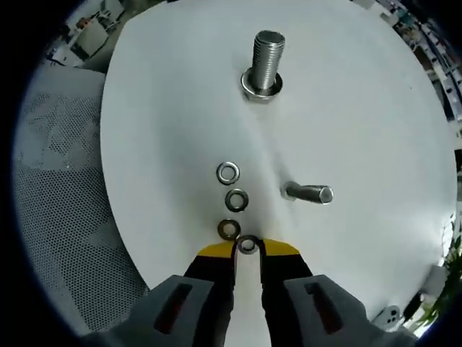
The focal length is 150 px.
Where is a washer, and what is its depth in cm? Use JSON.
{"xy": [225, 165], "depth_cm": 12.8}
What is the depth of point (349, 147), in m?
0.131
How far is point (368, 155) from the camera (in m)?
0.130
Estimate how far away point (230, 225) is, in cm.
12.5
